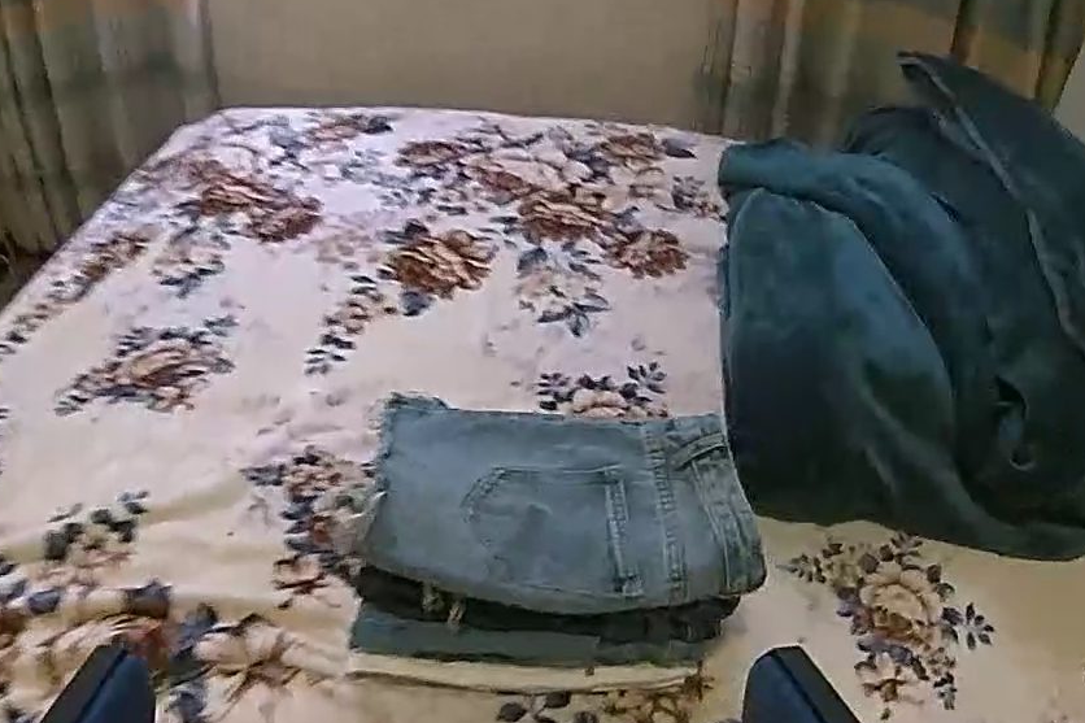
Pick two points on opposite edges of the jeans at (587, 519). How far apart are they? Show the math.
True span ≈ 32.9 cm
Edge pixels: (369, 505), (756, 530)
Apparent span = √((756 - 369)² + (530 - 505)²) = 388 px
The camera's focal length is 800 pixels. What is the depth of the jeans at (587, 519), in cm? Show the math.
Distance = focal length × true span / apparent span = 800 × 32.9 / 388 = 67.8 cm
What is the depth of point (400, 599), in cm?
66.8
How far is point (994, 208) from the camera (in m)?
0.867
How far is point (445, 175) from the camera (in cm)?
146.0
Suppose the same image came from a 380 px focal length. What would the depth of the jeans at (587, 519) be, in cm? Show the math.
Distance = focal length × true span / apparent span = 380 × 32.9 / 388 = 32.2 cm
